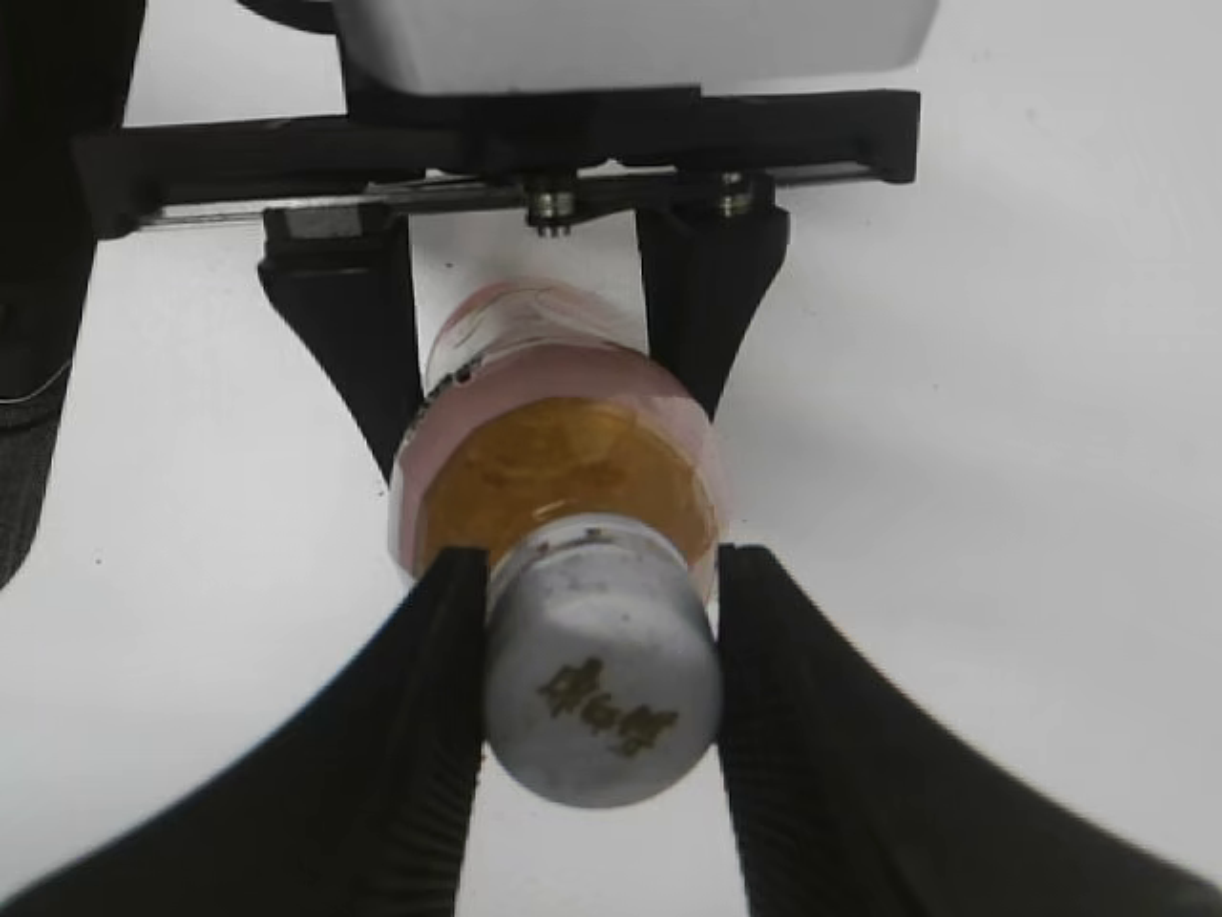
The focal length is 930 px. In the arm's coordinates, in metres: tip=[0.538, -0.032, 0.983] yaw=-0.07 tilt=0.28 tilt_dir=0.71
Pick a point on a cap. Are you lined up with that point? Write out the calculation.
Cap: pixel (606, 690)
Going straight down, the gripper lands at: (606, 620)
Gap right in the picture ≈ -0.004 m
Gap up in the picture ≈ 0.001 m
Picture right, in the arm's axes = (cos(yaw), sin(yaw)) = (cos(-0.07), sin(-0.07)) = (0.998, -0.070)
Picture up, in the arm's axes = (-sin(yaw), cos(yaw)) = (0.070, 0.998)
Move = gap right * picture right + gap up * picture up = -0.004 * (0.998, -0.070) + 0.001 * (0.070, 0.998) = (-0.004, 0.001) m
Goal = tip + move = (0.538, -0.032) + (-0.004, 0.001) = (0.534, -0.031) m
Length of the move = sqrt((-0.004)^2 + 0.001^2) = 0.004 m
Lined up (within 0.02 m)? 0.004 < 0.02, so yes
